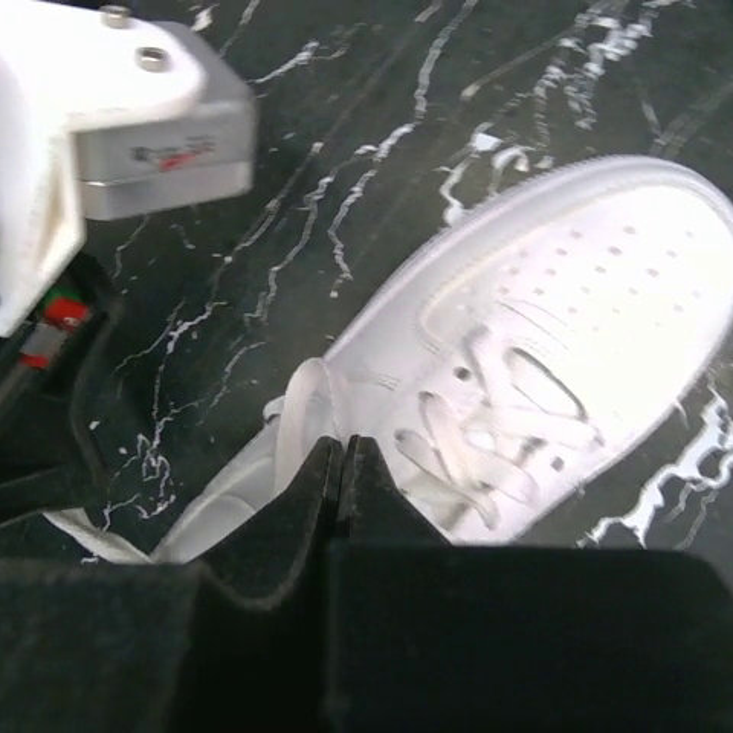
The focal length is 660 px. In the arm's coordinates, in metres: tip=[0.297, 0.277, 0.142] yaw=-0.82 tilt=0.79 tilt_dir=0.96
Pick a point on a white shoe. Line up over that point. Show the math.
White shoe: at (524, 350)
Going straight down, the gripper lands at: (386, 414)
Gap right in the picture ~ 0.040 m
Gap up in the picture ~ 0.020 m
Picture right, in the arm's axes = (cos(yaw), sin(yaw)) = (cos(-0.82), sin(-0.82)) = (0.682, -0.731)
Picture up, in the arm's axes = (-sin(yaw), cos(yaw)) = (0.731, 0.682)
Move = gap right * picture right + gap up * picture up = 0.040 * (0.682, -0.731) + 0.020 * (0.731, 0.682) = (0.042, -0.016) m
Goal = tip + move = (0.297, 0.277) + (0.042, -0.016) = (0.339, 0.261) m
Length of the move = sqrt(0.042**2 + (-0.016)**2) = 0.045 m
Lined up already (within 0.02 m)? 0.045 >= 0.02, so no
